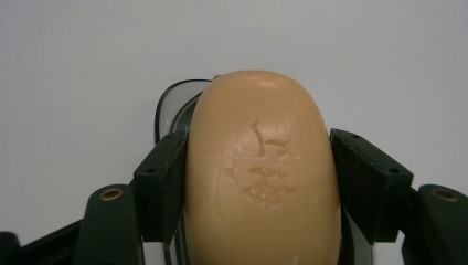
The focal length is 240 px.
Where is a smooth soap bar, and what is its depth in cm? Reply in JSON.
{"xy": [262, 199], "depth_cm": 7.5}
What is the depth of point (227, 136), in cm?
8.4
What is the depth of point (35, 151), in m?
0.170
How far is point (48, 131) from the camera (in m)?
0.178
